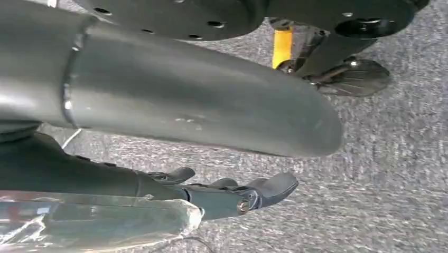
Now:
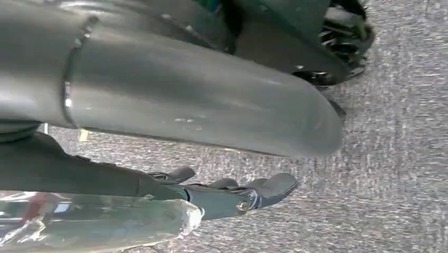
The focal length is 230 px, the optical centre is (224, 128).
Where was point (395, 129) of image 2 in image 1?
out of view
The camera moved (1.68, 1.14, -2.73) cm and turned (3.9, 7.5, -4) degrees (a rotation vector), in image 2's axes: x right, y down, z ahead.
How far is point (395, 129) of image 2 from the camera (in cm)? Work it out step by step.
In image 1: out of view, so can't triangulate
Estimated depth ~ 34.8 cm
